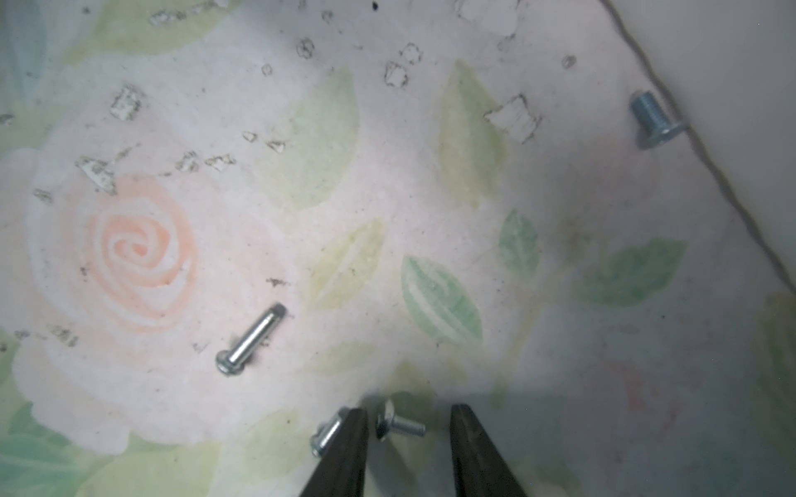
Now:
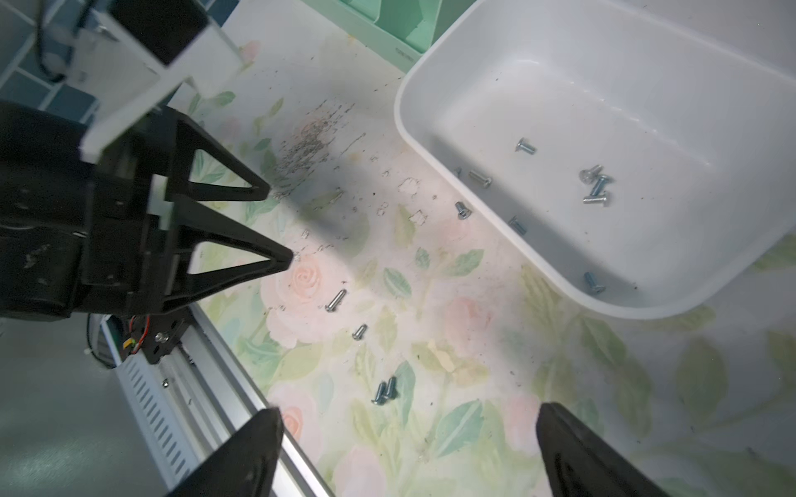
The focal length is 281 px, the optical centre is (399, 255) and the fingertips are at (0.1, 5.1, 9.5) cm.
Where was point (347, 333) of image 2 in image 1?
[293, 426]
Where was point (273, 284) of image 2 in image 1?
[24, 260]
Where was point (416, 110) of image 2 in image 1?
out of view
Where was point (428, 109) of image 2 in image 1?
out of view
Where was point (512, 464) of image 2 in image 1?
out of view
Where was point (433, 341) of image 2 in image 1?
[530, 461]
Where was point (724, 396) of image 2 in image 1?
out of view
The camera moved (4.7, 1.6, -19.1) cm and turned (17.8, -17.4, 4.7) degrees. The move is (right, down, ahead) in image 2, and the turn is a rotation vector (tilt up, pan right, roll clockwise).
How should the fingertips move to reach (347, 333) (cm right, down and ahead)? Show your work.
Same point in image 1: (293, 426)
Lens distortion: small
Corrected for the turn = (293, 426) rotated by (-17.8, 17.4, -4.7) degrees = (388, 567)
Shift in y = 567 - 333 = 234 px
Pixels from centre = 567 - 255 = 312 px
Depth = (focal length * move down - pixels from centre * move ahead) / shift = (281 * 1.6 - 312 * (-19.1)) / 234 = (449.6 - (-5959.2)) / 234 = 6408.8 / 234 = 27.4 cm
Right of the camera: about -5.1 cm
Down from the camera: about 7.0 cm
From the fingertips = (right, down, depth) - fingertips = (-5.1, 7.0, 27.4) - (0.1, 5.1, 9.5) = (-5.2, 1.9, 17.9) cm
Between the fingers? no
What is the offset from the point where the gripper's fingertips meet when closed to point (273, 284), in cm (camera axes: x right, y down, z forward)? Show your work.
Same point in image 1: (24, 260)
Lens distortion: small
Corrected for the turn = (24, 260) rotated by (-17.8, 17.4, -4.7) degrees = (187, 359)
Shift in x = 187 - 273 = -86 px
Pixels from centre = 187 - 399 = -212 px
Depth = (focal length * move right - pixels from centre * move ahead) / shift = (281 * 4.7 - (-212) * (-19.1)) / (-86) = (1320.7 - 4049.2) / (-86) = -2728.5 / (-86) = 31.7 cm
Right of the camera: about -14.3 cm
Down from the camera: about 3.0 cm
From the fingertips = (right, down, depth) - fingertips = (-14.3, 3.0, 31.7) - (0.1, 5.1, 9.5) = (-14.4, -2.1, 22.2) cm
Between the fingers? no
